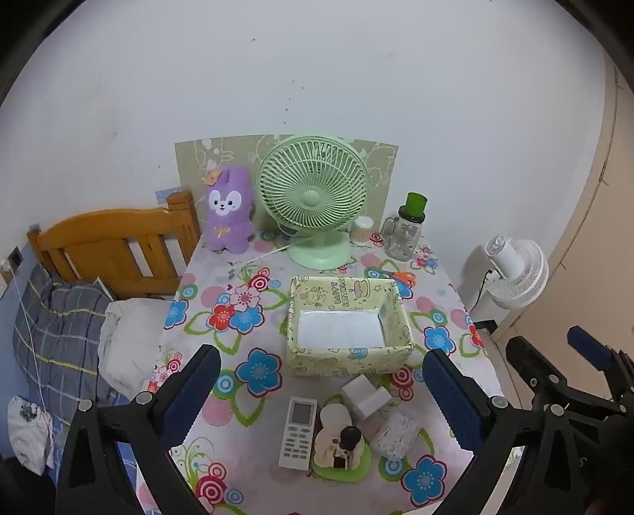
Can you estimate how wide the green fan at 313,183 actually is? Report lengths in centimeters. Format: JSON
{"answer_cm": 20.9}
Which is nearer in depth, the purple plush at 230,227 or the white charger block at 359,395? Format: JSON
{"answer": "white charger block"}
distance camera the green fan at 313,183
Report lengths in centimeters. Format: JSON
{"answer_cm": 40.5}
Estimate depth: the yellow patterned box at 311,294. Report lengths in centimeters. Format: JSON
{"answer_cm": 46.4}
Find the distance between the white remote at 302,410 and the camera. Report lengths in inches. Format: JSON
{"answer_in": 13.5}
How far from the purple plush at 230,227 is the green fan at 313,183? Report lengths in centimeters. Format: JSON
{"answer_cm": 27.7}
